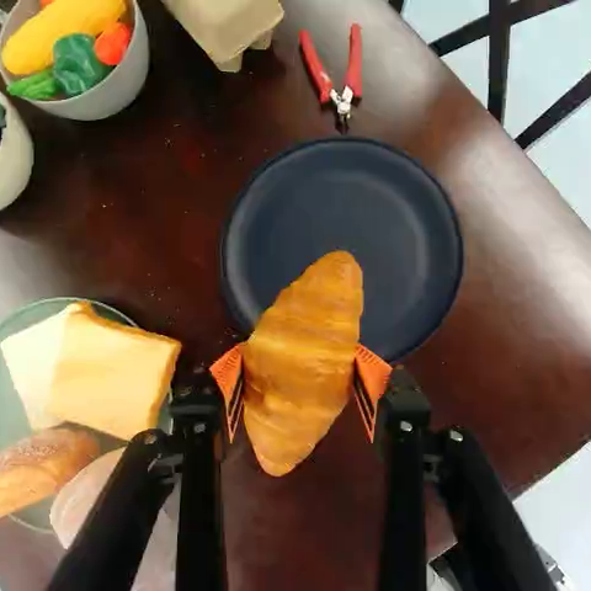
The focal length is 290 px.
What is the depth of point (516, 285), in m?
0.31
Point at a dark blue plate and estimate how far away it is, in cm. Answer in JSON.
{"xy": [409, 234], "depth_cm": 31.9}
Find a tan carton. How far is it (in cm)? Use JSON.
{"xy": [227, 21], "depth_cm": 29.2}
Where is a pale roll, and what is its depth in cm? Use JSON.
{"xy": [80, 495], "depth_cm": 26.7}
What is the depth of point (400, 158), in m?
0.31
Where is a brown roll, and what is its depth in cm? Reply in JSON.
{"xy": [27, 475], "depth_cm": 27.5}
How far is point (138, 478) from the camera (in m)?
0.10
